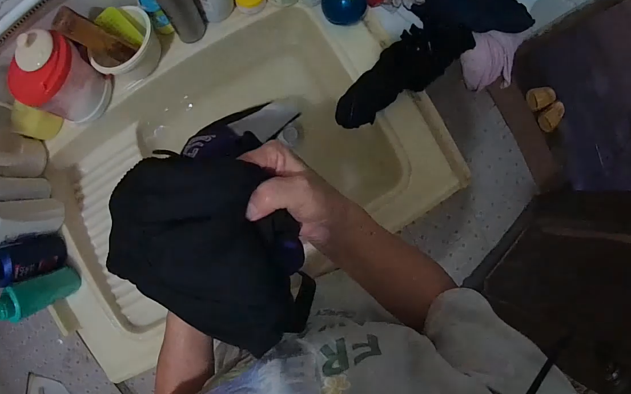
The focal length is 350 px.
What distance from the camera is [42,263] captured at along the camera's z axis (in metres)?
0.465

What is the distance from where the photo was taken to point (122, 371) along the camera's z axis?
557mm

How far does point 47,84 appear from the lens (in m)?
0.378

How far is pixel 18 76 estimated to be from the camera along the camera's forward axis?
14.13 inches

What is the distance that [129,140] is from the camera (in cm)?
64.5

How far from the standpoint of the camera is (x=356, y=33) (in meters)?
0.586

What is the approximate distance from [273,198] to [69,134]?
546 mm

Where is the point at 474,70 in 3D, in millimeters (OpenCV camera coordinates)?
(358, -280, 694)

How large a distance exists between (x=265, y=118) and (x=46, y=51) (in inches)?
14.41

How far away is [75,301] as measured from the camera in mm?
548

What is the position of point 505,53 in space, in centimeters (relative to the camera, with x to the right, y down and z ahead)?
(42.7, -31.8, 65.7)

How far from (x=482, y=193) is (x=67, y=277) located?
1.457 m

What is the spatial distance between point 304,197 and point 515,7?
2.342 feet

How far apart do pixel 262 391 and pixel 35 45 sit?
1.726ft

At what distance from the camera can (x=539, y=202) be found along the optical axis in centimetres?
140.0

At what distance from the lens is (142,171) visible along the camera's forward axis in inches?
10.06

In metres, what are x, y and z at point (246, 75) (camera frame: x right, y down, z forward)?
(-0.177, -0.312, 0.852)
